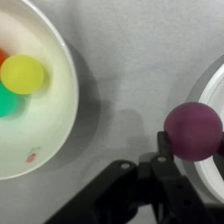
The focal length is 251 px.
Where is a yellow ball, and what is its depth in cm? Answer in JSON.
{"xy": [21, 74], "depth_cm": 24.5}
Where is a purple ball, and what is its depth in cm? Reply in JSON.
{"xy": [193, 130], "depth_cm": 15.9}
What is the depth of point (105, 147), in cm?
31.3
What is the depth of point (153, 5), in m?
0.265
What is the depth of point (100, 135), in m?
0.308
